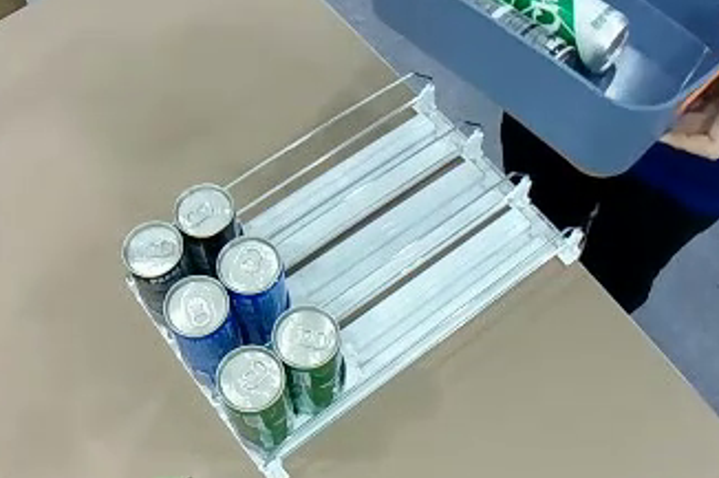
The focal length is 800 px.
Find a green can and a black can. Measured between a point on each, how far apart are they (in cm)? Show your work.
Green can: pixel (578, 16), depth ≈ 55.7 cm
Black can: pixel (206, 214), depth ≈ 65.0 cm
Offset across the image ≈ 32.7 cm
Depth offset = 65.0 - 55.7 = 9.3 cm
Total distance = sqrt(offset across the image^2 + depth offset^2) = sqrt(32.7^2 + 9.3^2) = 34.0 cm
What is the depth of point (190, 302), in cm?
59.8
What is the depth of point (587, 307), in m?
0.771
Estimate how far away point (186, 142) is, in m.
0.828
